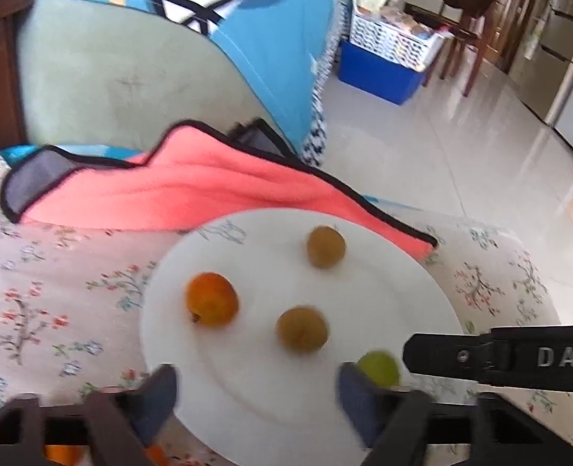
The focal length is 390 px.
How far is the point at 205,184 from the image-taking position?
0.970ft

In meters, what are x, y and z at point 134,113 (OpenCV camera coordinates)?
(-0.149, -0.123, 0.361)

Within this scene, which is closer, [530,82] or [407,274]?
[407,274]

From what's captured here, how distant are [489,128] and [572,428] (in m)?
1.98

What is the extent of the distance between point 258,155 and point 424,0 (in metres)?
3.30

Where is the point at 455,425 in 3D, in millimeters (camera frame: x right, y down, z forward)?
(42, 45, 81)

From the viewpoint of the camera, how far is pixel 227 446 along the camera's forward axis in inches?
6.35

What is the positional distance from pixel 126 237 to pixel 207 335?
110mm

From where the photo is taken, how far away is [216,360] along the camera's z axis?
20.5 cm

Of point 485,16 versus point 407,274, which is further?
point 485,16

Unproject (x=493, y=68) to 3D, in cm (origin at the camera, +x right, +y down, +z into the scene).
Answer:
(222.2, -180.8, 355.7)

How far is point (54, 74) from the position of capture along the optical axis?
33.8cm

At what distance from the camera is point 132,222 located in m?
0.28

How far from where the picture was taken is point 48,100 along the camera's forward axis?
35.5cm

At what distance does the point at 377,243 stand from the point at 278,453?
18.1 cm

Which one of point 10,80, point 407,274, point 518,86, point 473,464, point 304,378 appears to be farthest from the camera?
point 518,86

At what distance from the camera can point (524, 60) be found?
9.216 feet

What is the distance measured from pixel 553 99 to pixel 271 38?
2.96 meters

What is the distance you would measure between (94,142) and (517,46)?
439.4cm

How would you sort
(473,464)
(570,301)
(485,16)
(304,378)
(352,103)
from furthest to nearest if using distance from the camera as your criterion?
(485,16), (352,103), (570,301), (304,378), (473,464)

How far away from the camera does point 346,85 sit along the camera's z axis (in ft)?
5.65

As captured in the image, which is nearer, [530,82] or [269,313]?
[269,313]

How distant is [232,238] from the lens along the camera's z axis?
27.5cm
